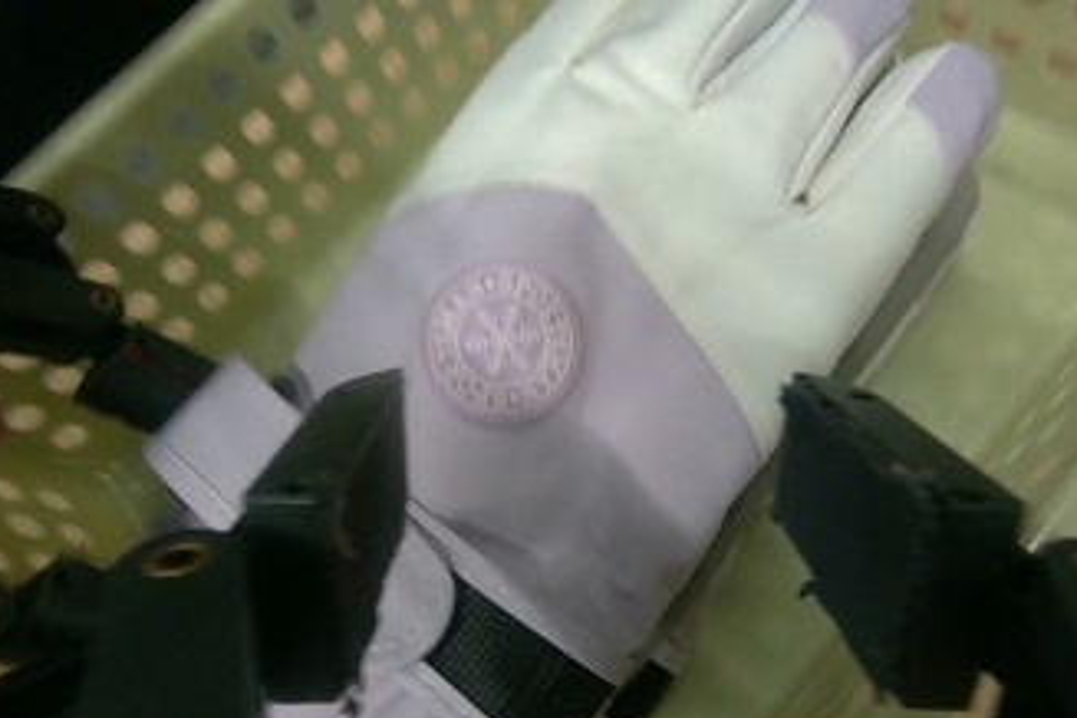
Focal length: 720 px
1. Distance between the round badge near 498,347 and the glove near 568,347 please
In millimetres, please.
11 millimetres
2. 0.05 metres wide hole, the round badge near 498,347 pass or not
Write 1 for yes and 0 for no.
1
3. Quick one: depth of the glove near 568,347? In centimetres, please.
11.4 centimetres
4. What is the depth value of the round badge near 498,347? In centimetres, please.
11.5 centimetres
